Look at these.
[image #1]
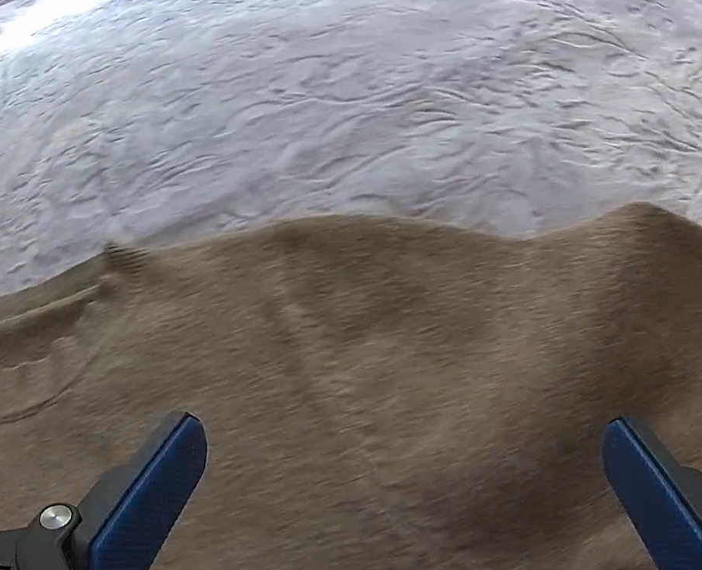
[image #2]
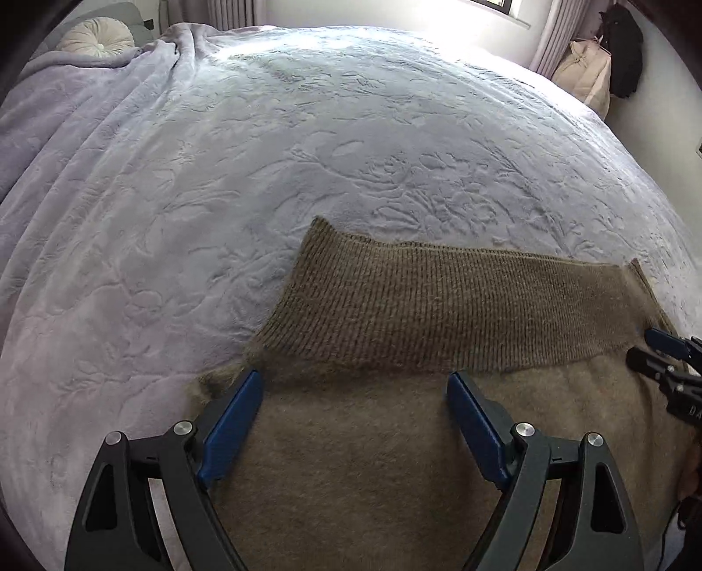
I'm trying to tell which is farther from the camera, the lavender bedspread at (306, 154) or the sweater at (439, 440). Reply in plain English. Of the lavender bedspread at (306, 154) and the sweater at (439, 440), the one sitting further away is the lavender bedspread.
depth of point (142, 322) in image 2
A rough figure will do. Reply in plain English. Point (142, 322) in image 2 lies at roughly 13 cm from the camera.
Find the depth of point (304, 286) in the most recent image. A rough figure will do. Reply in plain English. Looking through the camera, point (304, 286) in the most recent image is about 13 cm away.
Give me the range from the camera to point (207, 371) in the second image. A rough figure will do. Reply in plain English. The picture puts point (207, 371) in the second image at a depth of 12 cm.
